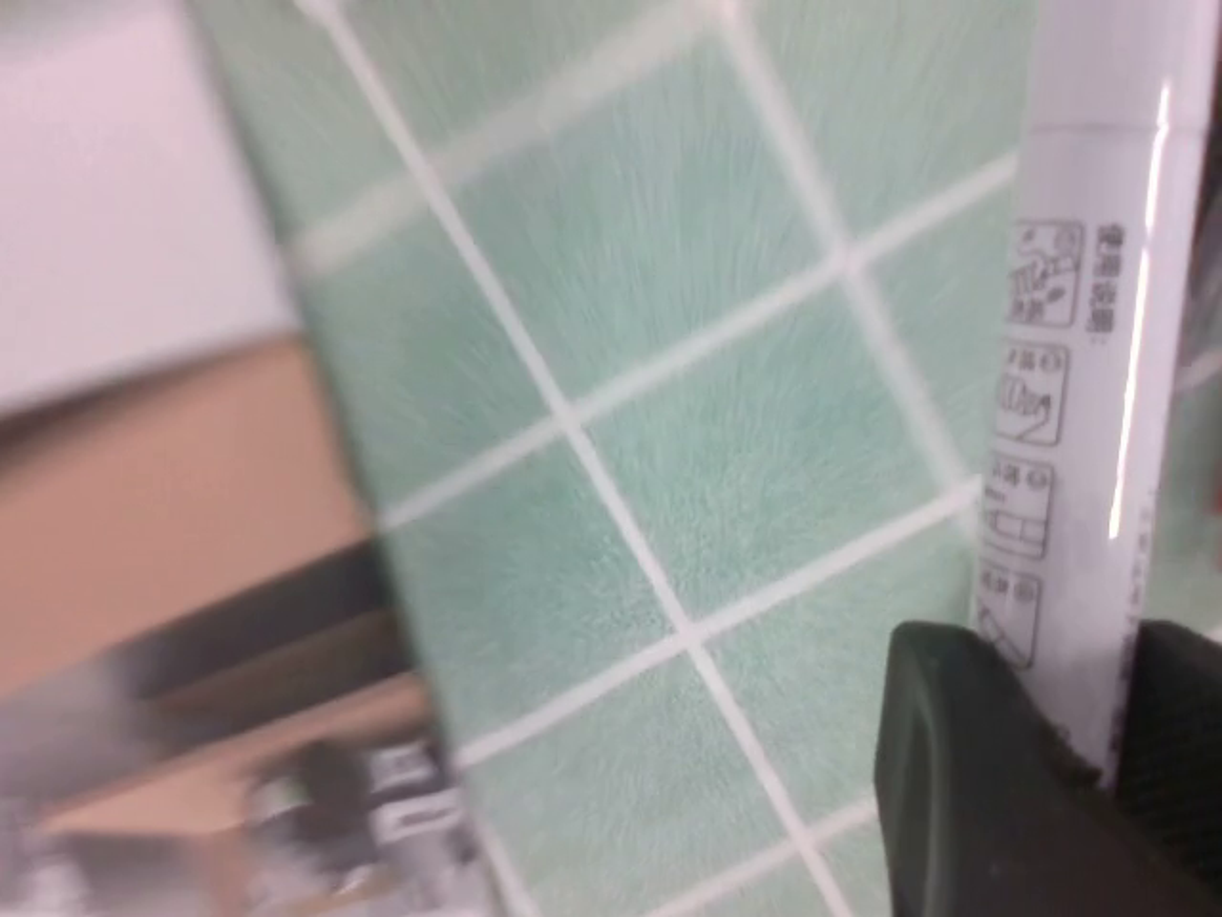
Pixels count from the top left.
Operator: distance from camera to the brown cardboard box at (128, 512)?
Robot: 18.3 cm
